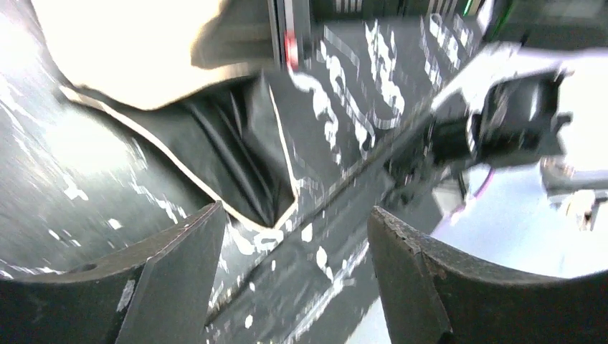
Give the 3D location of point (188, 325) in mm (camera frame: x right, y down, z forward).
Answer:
(-37, 51, 105)

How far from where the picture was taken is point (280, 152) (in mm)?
293

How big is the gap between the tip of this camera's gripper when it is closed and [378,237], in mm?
42

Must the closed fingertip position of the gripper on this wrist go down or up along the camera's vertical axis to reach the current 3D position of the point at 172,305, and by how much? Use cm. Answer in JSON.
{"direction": "down", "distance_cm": 2.1}

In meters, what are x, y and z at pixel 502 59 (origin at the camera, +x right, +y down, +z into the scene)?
(0.361, -0.205, 0.541)

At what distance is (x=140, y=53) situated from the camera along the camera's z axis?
0.784 ft

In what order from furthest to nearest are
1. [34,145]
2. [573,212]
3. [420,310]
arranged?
[573,212]
[34,145]
[420,310]

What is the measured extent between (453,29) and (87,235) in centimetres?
53.1

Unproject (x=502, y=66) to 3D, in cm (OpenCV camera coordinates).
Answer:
(35.7, -19.1, 53.6)

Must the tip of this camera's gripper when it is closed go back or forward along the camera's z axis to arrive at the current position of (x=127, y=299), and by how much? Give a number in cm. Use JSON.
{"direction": "back", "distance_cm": 8.2}

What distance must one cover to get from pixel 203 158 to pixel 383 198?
0.684 feet

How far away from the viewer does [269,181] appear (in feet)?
0.938

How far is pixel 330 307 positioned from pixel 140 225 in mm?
193

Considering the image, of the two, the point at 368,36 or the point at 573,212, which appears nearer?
the point at 368,36

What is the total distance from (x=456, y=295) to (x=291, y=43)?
181 millimetres

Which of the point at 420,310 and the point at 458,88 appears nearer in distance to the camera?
the point at 420,310

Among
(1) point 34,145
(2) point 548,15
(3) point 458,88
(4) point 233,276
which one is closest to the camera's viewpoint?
(2) point 548,15

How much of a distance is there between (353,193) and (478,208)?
241 mm

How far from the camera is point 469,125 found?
1.134 ft

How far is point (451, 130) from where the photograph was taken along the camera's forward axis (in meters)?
0.364

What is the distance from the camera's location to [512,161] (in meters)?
0.315

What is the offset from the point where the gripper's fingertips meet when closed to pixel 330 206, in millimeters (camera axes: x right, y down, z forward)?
(35, 15, 172)

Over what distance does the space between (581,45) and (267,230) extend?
24.6 centimetres

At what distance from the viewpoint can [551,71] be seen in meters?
0.286

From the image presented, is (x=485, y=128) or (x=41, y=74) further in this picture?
(x=485, y=128)

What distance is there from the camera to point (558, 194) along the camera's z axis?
0.580 metres

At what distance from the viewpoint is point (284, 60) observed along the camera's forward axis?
8.37 inches
